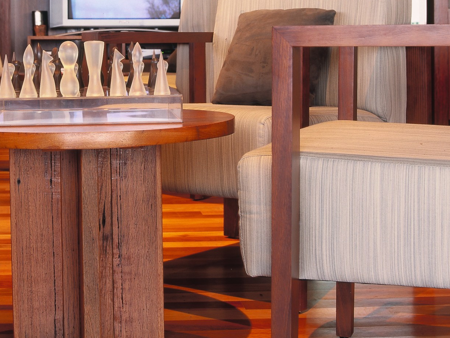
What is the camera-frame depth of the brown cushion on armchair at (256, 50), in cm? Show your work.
Edge pixels: (212, 102), (334, 11)
Physical size across the line of sight ≈ 44.4 cm
Apparent size = sqrt((334 - 212)^2 + (102 - 11)^2) = 152 px
Focal length ≈ 760 px
Depth = focal length * physical size / apparent size = 760 * 44.4 / 152 = 222.0 cm
